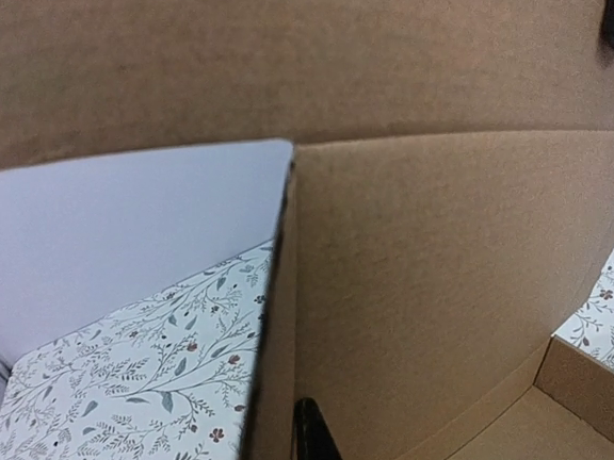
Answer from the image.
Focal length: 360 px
<question>does pixel x=117, y=318 sit closer to the lens than pixel x=252, y=355 does
(Y/N)</question>
<answer>N</answer>
<question>does pixel x=514, y=417 sit closer to the lens than pixel x=228, y=296 does
(Y/N)</question>
<answer>Y</answer>
<question>does pixel x=107, y=307 sit closer to the lens than pixel x=96, y=366 does
(Y/N)</question>
<answer>N</answer>
<question>Work out how far pixel x=228, y=186 is from the camera's viewpoint.</question>
<answer>22.6 in</answer>
